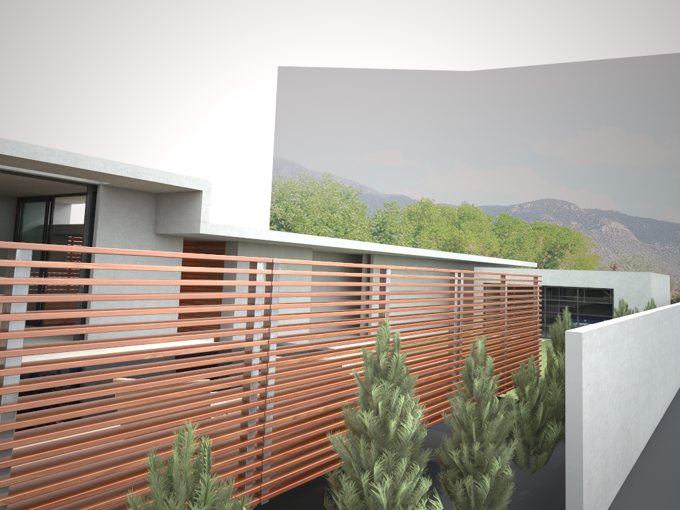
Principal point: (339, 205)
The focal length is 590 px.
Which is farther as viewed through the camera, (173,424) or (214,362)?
(214,362)

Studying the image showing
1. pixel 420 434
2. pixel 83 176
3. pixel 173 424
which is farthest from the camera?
pixel 83 176

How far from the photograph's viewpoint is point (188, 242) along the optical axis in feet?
56.1

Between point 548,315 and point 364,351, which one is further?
point 548,315

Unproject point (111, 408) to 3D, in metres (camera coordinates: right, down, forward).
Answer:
(-1.26, 1.12, 3.23)

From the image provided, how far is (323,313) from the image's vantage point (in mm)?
4900

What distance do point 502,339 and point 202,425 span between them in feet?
18.9

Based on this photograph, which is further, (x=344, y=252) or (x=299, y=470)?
(x=344, y=252)

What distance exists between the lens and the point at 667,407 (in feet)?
44.8

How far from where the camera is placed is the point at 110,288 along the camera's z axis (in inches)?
487

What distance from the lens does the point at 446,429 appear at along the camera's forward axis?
35.9ft

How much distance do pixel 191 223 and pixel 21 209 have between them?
587 centimetres

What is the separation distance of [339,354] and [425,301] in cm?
174

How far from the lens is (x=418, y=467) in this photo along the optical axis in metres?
4.01

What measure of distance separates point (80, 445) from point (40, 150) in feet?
25.6

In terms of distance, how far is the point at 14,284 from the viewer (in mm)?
2817

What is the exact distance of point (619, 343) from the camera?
333 inches

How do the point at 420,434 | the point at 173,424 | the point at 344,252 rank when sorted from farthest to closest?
the point at 344,252, the point at 420,434, the point at 173,424

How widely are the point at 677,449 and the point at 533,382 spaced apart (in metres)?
5.10

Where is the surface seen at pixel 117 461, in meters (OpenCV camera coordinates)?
(-1.26, 1.45, 3.33)

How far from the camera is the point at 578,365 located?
255 inches

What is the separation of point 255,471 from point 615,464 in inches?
233

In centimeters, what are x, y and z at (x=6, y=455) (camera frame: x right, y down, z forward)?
(-159, 119, 280)
